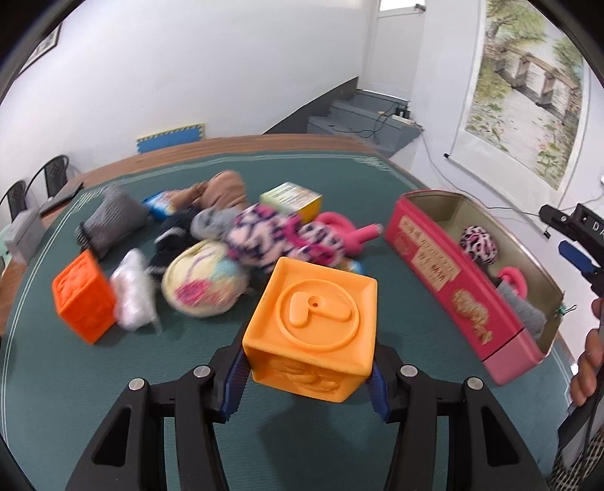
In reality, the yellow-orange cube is fifty-two millimetres wide.
